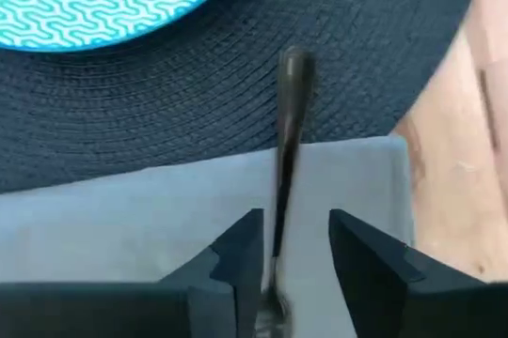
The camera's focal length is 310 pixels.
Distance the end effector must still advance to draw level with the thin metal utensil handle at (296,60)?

about 5.0 centimetres

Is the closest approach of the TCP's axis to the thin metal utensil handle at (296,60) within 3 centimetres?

nope

